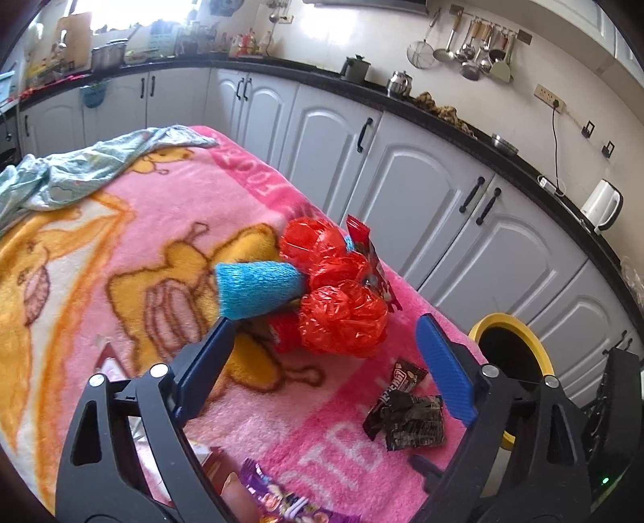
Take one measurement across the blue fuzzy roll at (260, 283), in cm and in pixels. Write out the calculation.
Physical size ≈ 4.1 cm
Edges: (259, 260), (262, 315)
Apparent size = √((262 − 259)² + (315 − 260)²) = 55 px
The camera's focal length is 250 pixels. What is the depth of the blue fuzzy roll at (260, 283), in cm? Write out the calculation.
Depth = focal length × physical size ÷ apparent size = 250 × 4.1 ÷ 55 = 18.6 cm
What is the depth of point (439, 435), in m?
0.15
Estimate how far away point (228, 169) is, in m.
0.39
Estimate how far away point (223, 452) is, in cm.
12.0
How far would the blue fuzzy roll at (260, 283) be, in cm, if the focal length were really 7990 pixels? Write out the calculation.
Depth = focal length × physical size ÷ apparent size = 7990 × 4.1 ÷ 55 = 595.6 cm
